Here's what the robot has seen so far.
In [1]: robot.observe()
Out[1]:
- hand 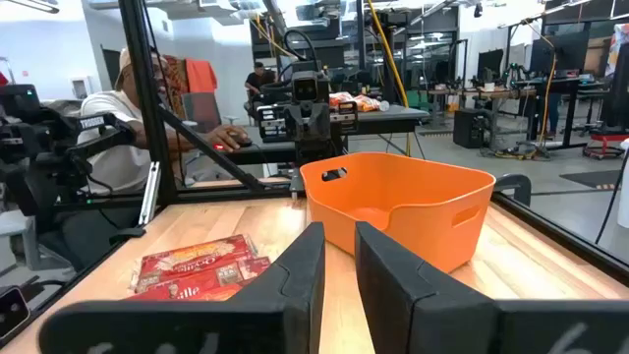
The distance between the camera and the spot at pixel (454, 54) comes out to 507 centimeters.
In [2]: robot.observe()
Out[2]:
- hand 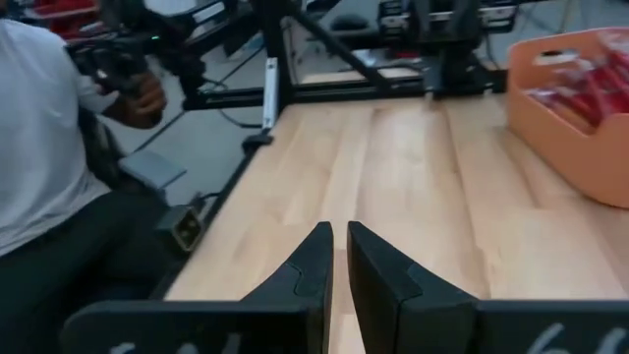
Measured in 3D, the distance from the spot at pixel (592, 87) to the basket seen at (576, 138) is 10 centimeters.
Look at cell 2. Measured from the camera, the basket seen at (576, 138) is 35 centimeters away.
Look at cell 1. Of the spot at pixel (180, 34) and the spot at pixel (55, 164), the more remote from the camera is the spot at pixel (180, 34).
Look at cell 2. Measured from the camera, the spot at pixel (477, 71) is 62 centimeters away.
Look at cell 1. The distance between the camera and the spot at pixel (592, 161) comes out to 353 centimeters.
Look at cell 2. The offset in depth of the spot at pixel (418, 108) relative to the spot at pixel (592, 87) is 22 centimeters.
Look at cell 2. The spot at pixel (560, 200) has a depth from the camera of 38 centimeters.
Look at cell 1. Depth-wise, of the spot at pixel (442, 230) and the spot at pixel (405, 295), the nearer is the spot at pixel (405, 295).
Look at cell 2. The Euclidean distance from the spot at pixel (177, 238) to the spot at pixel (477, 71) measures 61 centimeters.
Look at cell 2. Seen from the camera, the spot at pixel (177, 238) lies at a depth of 38 centimeters.
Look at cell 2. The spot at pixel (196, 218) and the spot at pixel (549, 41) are 57 centimeters apart.
